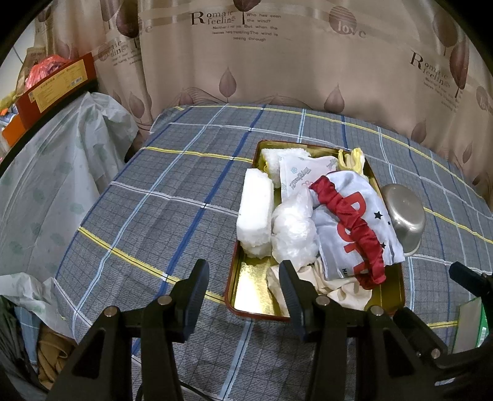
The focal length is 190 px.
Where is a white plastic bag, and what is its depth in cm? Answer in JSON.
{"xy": [295, 238], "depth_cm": 16.0}
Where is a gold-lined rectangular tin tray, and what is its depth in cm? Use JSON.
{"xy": [249, 297], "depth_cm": 18.0}
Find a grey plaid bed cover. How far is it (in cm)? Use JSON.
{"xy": [168, 212], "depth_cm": 25.2}
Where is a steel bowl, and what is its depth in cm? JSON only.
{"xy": [404, 206], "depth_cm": 19.5}
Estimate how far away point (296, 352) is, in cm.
14.2
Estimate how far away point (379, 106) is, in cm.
33.3
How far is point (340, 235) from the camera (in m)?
0.16
